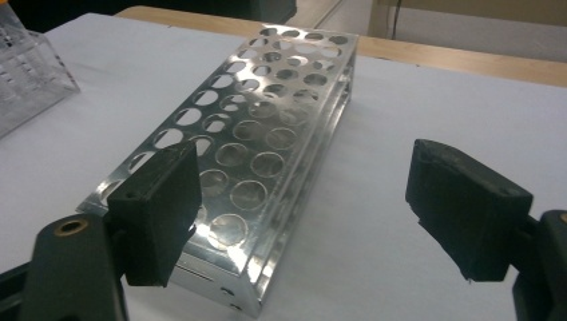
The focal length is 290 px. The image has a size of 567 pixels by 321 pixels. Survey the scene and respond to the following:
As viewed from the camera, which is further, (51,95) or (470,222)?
(51,95)

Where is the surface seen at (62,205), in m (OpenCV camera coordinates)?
(-0.192, 0.039, 0.250)

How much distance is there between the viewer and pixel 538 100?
310mm

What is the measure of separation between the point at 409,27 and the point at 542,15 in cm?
88.8

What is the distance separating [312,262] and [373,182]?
90 mm

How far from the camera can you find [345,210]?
0.231 m

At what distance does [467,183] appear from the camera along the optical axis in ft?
0.242

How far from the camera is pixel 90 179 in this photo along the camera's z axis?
268mm

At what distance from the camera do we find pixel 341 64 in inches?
9.46

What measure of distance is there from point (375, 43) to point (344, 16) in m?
1.930

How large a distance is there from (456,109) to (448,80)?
5.5 centimetres

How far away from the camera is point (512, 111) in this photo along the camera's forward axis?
302mm

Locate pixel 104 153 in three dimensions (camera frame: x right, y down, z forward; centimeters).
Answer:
(-18.0, -0.7, 29.2)

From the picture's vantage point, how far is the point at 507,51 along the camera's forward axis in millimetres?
1686

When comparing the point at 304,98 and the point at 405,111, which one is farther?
the point at 405,111

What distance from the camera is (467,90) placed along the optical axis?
33.1 centimetres

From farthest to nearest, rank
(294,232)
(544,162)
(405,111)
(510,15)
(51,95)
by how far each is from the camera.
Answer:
(510,15), (51,95), (405,111), (544,162), (294,232)
